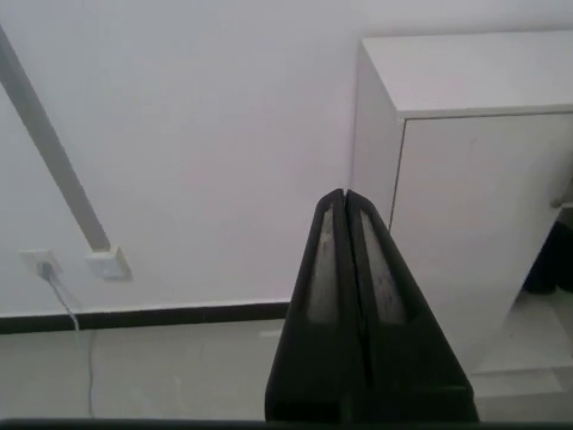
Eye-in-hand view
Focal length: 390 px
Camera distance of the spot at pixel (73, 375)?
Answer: 1.061 m
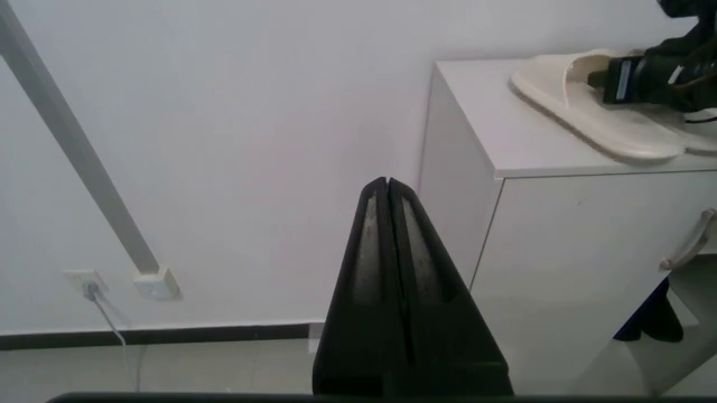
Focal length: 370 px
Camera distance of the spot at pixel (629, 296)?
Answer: 0.479 m
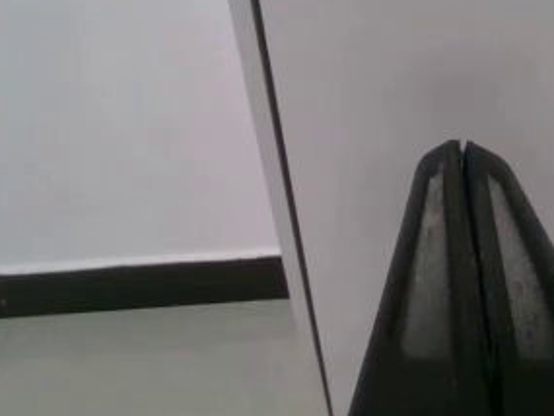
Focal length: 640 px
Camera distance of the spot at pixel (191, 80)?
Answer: 0.634 m
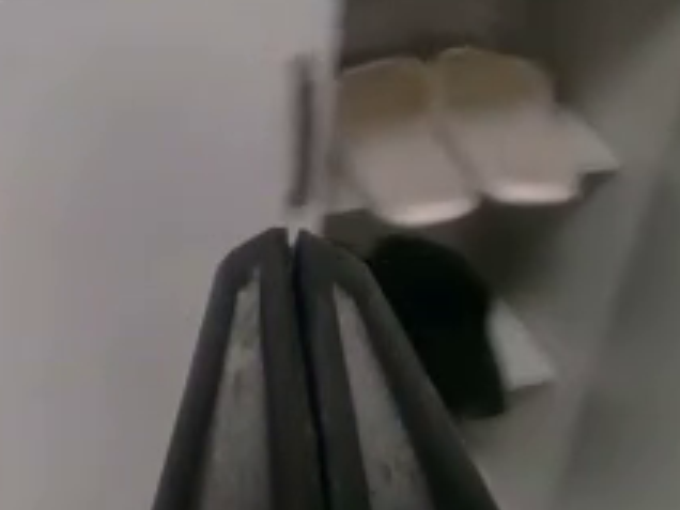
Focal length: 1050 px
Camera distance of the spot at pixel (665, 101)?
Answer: 0.715 m
